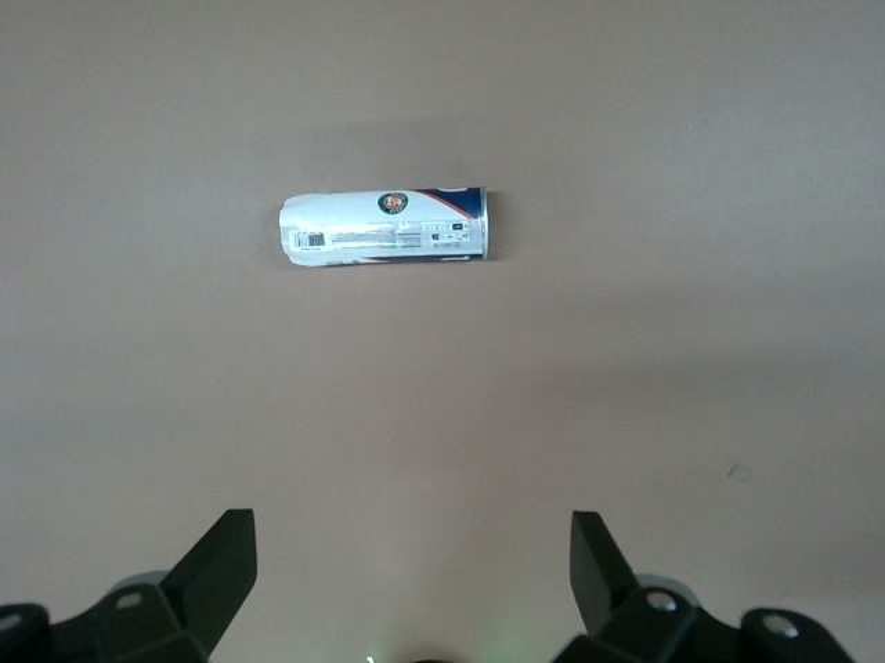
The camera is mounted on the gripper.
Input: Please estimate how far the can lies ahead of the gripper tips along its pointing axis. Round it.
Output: 15 in more.
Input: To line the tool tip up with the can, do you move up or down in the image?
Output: Up, in the camera frame.
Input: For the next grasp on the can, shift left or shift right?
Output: Should be left.
